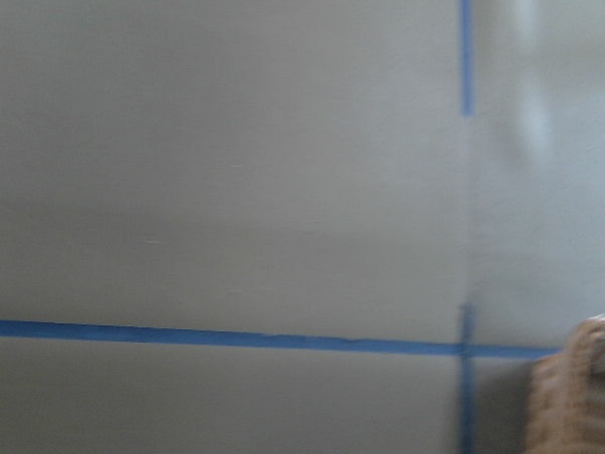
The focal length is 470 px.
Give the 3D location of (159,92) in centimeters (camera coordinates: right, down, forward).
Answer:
(-10.5, -9.8, 34.5)

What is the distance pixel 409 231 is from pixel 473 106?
0.142 m

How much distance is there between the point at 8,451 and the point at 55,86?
235 mm

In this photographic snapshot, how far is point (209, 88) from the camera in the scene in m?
0.358

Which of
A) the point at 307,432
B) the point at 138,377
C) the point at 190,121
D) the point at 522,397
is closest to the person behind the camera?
the point at 138,377

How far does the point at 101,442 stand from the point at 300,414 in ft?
0.424

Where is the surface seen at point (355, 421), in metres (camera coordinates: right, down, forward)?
(0.039, 0.141, 0.337)

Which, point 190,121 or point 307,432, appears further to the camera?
point 190,121

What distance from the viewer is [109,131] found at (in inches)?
12.95

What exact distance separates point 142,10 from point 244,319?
244mm

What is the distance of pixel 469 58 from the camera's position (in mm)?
442

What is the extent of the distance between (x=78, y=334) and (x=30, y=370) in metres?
0.033

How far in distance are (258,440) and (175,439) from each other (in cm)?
5.5

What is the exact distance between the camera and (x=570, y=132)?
46.2 cm

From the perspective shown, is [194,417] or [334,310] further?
[334,310]

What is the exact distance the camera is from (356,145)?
0.386 metres

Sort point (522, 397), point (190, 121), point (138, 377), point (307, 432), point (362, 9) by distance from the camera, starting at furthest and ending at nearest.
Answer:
1. point (362, 9)
2. point (522, 397)
3. point (190, 121)
4. point (307, 432)
5. point (138, 377)

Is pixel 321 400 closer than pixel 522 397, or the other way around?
pixel 321 400

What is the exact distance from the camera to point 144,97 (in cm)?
34.1

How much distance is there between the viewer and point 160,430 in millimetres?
298

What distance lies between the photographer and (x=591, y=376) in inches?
15.72

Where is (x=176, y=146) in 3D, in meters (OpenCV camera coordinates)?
(-0.092, -0.059, 0.341)

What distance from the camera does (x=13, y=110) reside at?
31.3 cm
